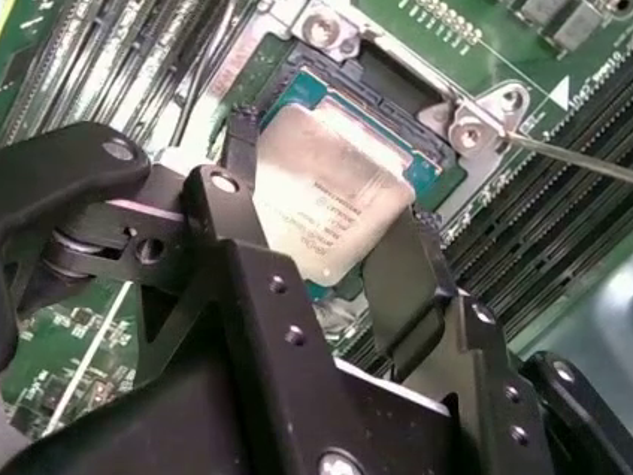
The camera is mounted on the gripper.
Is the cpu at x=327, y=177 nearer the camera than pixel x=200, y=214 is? No
